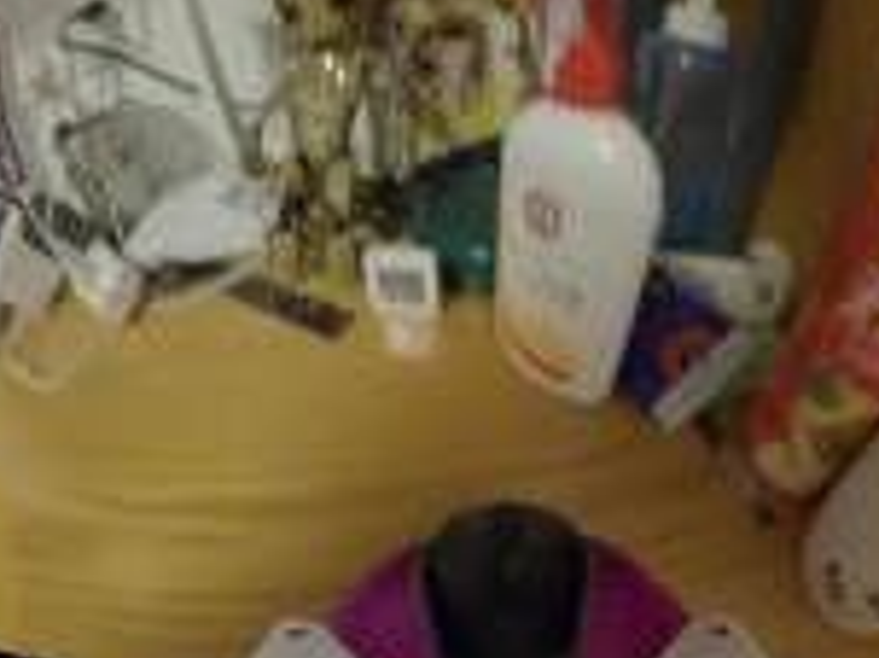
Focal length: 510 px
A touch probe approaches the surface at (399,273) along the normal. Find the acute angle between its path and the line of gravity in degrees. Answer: 84 degrees.
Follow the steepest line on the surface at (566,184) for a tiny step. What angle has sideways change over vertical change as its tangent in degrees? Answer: 6 degrees.
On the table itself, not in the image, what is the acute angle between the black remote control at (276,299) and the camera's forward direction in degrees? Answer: 57 degrees.
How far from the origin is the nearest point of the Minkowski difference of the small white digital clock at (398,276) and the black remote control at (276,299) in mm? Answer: 13 millimetres.
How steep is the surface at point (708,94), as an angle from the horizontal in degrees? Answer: 84 degrees.
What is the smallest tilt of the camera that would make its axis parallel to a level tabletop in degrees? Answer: 45 degrees.
